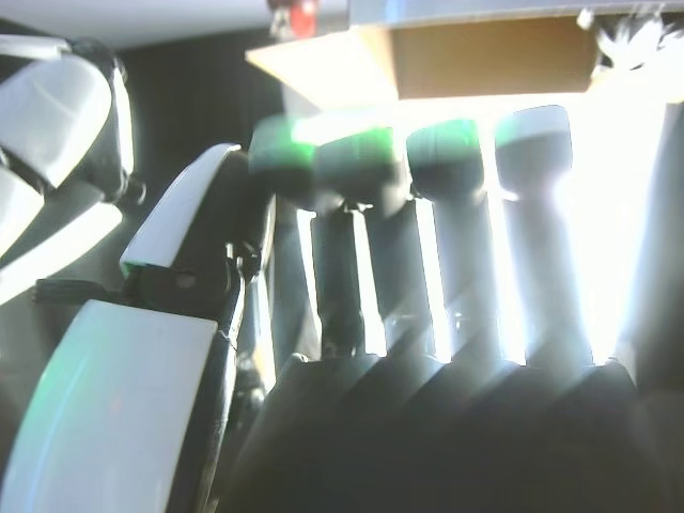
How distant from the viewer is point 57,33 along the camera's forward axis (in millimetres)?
487
